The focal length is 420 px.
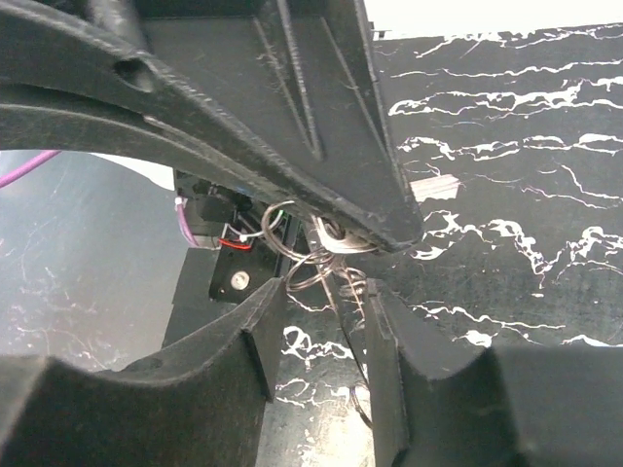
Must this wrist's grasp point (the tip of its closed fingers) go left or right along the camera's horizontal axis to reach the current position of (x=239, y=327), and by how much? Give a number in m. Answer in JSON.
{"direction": "left", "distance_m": 0.020}

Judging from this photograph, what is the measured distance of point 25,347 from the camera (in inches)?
19.58

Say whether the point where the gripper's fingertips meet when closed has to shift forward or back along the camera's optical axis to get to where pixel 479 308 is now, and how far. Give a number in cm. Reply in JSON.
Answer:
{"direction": "forward", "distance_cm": 20.8}

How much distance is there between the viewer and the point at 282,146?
0.350ft

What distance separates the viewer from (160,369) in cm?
7.2

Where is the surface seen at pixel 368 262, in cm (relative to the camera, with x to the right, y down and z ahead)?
(5.6, 2.8, 40.7)

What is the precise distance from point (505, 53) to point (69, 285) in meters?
0.566

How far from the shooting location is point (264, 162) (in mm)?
104

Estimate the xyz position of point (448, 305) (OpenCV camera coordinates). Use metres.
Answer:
(0.122, 0.065, 0.367)

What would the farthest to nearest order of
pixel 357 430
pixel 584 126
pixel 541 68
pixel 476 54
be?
1. pixel 476 54
2. pixel 541 68
3. pixel 584 126
4. pixel 357 430

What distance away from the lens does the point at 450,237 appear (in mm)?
391

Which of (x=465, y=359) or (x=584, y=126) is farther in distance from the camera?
(x=584, y=126)

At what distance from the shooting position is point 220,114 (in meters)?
0.097

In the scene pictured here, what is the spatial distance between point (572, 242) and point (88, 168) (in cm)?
58.5

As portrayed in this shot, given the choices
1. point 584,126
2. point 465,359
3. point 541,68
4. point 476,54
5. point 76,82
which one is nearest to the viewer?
point 465,359

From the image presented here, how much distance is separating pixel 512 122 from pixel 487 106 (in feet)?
0.108

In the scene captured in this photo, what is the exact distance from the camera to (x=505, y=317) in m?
0.347

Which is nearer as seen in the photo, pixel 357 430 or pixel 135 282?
pixel 357 430

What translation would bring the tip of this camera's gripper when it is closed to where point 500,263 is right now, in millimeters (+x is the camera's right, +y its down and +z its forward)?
(166, 8, 217)

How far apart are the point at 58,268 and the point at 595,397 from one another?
23.54 inches

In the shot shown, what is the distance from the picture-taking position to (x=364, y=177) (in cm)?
11.4

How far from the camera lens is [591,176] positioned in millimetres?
371

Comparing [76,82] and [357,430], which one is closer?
[76,82]

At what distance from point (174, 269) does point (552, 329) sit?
37.9 centimetres

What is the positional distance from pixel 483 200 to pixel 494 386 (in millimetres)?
396

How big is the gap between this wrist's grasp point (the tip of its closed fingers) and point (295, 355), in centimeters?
26.2

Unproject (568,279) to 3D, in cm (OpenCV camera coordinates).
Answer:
(22.0, 4.0, 34.2)
